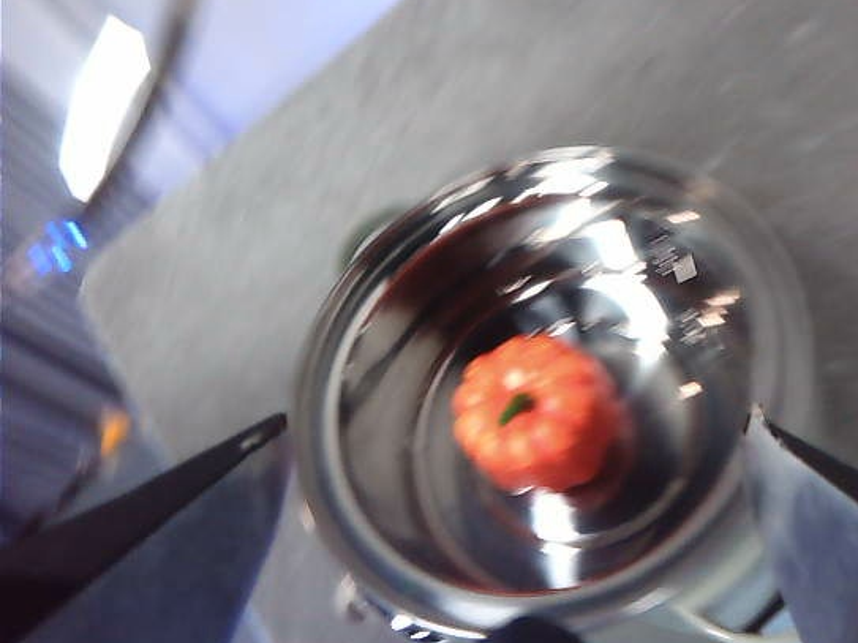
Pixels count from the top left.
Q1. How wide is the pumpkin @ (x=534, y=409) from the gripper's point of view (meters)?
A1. 0.078 m

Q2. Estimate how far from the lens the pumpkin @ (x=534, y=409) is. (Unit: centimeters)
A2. 33.3 cm

